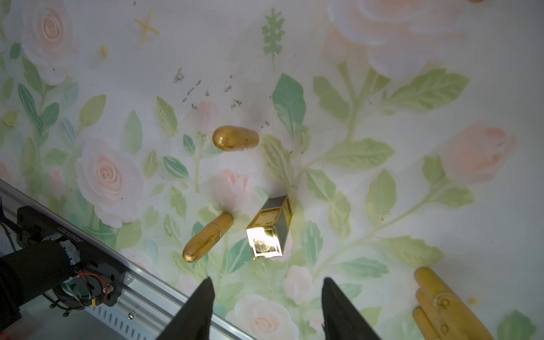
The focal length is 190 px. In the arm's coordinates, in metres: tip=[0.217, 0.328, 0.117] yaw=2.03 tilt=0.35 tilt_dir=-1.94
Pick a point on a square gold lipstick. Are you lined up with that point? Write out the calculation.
Square gold lipstick: at (269, 226)
Going straight down, the gripper lands at: (282, 242)
Offset right in the picture ≈ -0.010 m
Offset up in the picture ≈ 0.009 m
Picture right, in the arm's axes = (cos(yaw), sin(yaw)) = (cos(2.03), sin(2.03)) = (-0.443, 0.896)
Picture up, in the arm's axes = (-sin(yaw), cos(yaw)) = (-0.896, -0.443)
Move = offset right × picture right + offset up × picture up = -0.010 × (-0.443, 0.896) + 0.009 × (-0.896, -0.443) = (-0.004, -0.013) m
New position = tip + move = (0.217, 0.328) + (-0.004, -0.013) = (0.213, 0.315) m
Length of the move = √((-0.004)² + (-0.013)²) = 0.014 m
Lined up (within 0.02 m)? 0.014 < 0.02, so yes
